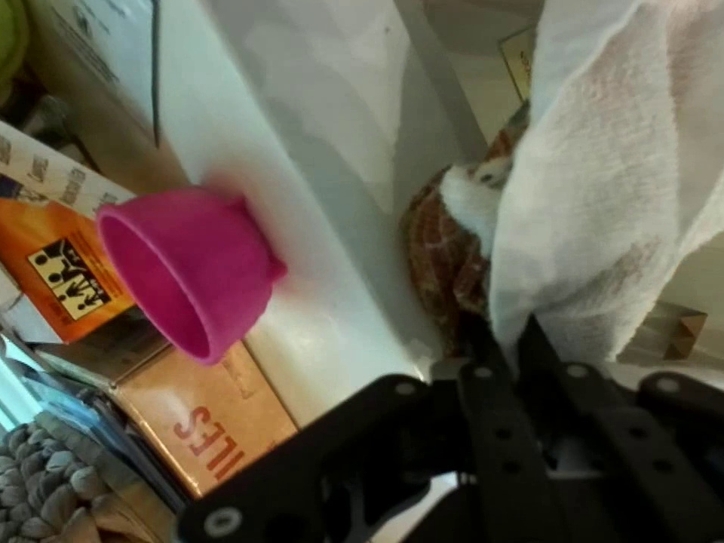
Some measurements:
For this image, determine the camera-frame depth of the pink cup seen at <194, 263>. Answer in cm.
About 15.9 centimetres.
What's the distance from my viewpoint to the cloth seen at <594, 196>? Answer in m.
About 0.130 metres.
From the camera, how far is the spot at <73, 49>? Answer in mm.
About 198 millimetres.
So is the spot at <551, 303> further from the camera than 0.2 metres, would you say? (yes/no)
No.
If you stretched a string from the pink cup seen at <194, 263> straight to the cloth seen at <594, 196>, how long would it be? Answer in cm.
About 10.8 centimetres.
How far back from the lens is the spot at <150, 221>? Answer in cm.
About 15.8 centimetres.
